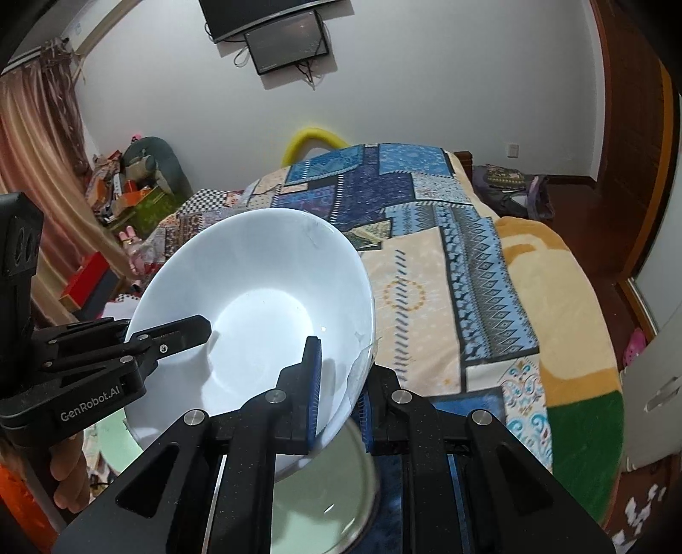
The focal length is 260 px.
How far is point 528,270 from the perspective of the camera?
0.27m

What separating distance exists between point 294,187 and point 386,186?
0.994ft

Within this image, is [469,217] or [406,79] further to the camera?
[406,79]

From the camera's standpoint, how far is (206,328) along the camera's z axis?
15.1 centimetres

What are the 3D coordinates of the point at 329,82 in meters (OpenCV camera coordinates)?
(-0.020, -1.064, 1.101)

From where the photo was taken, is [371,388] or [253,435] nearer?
[253,435]

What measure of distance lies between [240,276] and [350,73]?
4.660ft

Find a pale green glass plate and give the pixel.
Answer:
(324, 503)

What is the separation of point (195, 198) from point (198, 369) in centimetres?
100.4

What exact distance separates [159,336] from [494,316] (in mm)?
315

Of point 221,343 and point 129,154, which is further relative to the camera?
point 129,154

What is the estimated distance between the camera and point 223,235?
0.15 metres

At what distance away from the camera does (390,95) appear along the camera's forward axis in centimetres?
113.1

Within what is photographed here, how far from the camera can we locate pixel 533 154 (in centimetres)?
121.4

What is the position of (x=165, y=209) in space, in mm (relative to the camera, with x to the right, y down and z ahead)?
(-1068, -473, 1382)

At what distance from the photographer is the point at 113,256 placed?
4.226ft

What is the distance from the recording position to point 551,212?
42.45 inches

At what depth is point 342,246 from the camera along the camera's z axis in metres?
0.12
